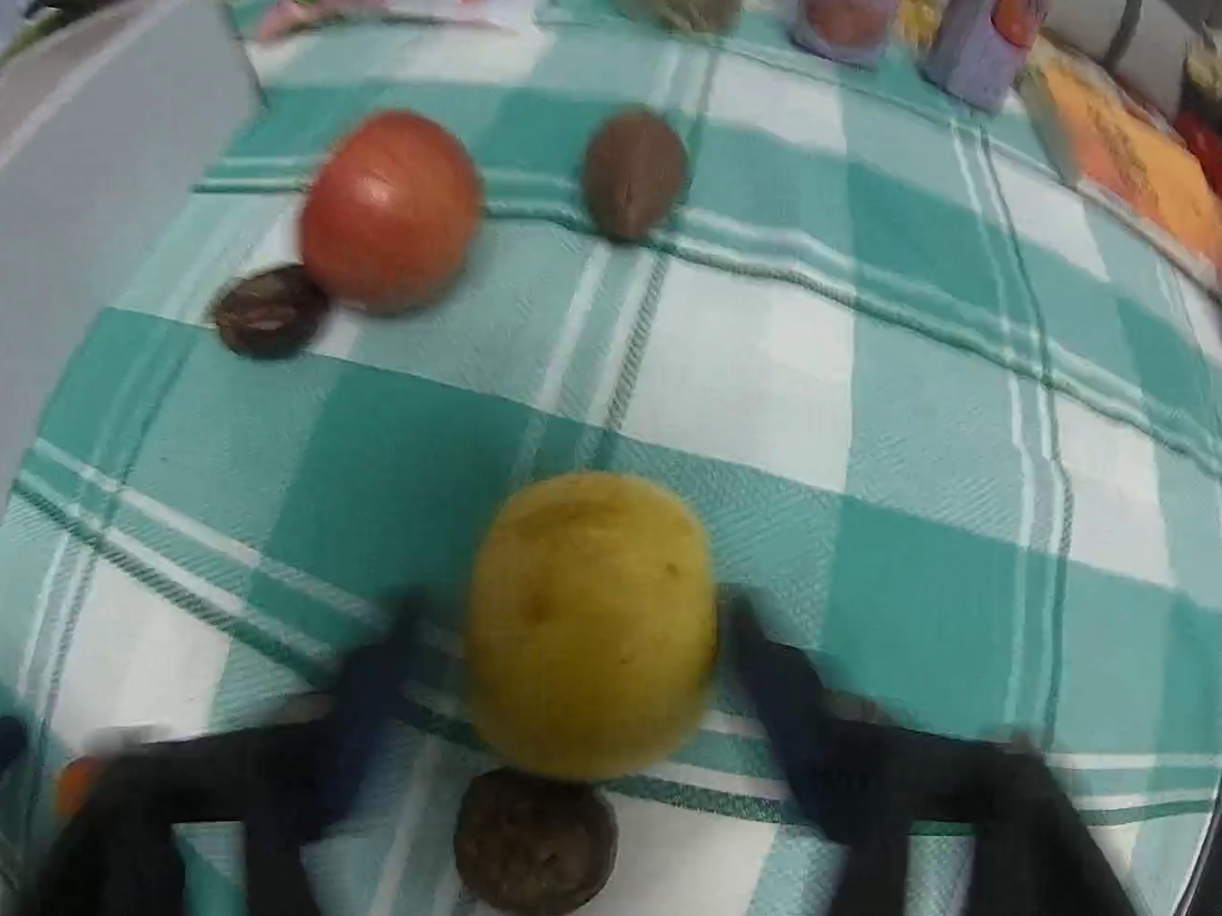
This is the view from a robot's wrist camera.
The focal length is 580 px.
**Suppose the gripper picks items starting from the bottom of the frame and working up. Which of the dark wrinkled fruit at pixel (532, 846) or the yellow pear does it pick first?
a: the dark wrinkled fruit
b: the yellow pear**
a

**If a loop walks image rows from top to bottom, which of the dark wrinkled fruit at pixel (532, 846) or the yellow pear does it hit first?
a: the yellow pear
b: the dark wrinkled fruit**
a

